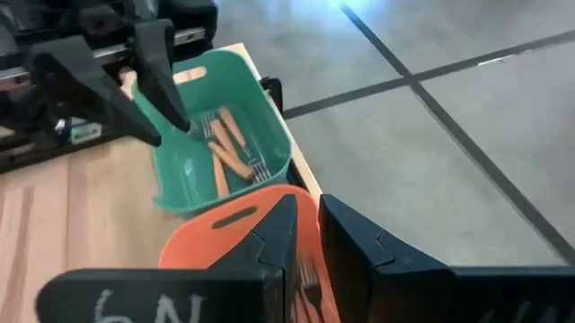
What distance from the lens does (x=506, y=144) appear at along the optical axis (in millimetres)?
1499

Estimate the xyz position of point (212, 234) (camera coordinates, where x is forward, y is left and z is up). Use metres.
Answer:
(0.339, 0.085, -0.086)

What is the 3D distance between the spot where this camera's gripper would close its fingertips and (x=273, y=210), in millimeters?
24

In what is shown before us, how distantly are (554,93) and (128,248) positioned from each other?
225.4 centimetres

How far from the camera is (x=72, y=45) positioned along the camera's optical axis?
16.6cm

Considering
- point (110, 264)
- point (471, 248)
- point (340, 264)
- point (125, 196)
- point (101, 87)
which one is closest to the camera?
point (340, 264)

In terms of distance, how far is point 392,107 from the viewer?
5.455ft

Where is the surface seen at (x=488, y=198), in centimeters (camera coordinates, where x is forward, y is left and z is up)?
(133.1, -93.2, -17.5)

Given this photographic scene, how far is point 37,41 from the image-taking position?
167 mm

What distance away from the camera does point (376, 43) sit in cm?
200.2

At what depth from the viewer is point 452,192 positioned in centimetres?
135.4

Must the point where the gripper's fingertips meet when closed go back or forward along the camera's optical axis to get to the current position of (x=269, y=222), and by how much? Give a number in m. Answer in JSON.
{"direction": "back", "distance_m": 0.029}

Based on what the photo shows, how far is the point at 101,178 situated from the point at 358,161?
118.4 cm

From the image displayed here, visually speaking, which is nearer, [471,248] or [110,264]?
[110,264]

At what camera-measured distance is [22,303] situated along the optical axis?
392 millimetres

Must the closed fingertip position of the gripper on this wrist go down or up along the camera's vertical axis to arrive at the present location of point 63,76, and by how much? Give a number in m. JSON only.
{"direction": "up", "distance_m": 0.067}

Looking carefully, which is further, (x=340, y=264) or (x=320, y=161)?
(x=320, y=161)

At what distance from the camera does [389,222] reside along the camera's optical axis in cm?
128.3

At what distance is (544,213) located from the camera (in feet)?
4.212

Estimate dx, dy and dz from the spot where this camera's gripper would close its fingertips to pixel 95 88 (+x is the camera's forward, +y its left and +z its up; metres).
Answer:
(0.058, 0.120, 0.060)

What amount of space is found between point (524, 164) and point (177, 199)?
1668mm

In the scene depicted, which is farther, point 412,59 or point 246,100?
point 412,59

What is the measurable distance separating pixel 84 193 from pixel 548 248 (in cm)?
162.4

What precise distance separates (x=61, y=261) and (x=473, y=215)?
145.1cm

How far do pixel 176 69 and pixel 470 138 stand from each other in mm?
1556

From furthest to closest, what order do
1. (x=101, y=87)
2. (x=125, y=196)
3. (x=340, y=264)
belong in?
(x=125, y=196) → (x=101, y=87) → (x=340, y=264)

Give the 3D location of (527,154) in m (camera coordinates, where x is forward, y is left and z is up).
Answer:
(1.457, -1.222, 0.031)
